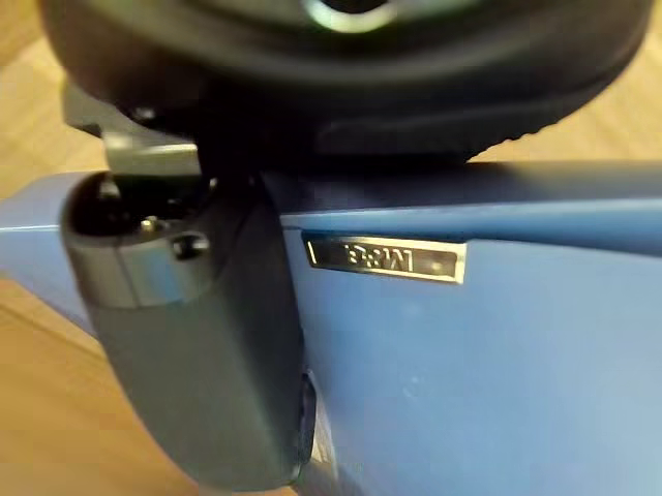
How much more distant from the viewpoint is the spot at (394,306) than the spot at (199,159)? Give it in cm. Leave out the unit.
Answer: 2
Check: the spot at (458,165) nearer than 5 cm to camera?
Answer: No.
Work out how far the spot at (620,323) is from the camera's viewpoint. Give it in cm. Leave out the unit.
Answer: 6
